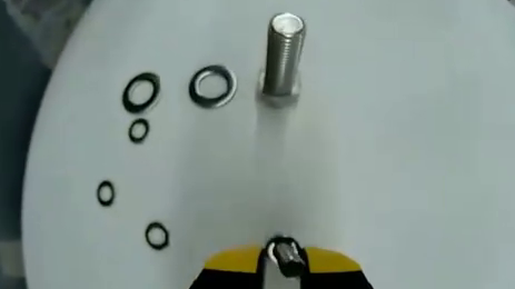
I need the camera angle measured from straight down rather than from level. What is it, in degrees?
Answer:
16 deg.
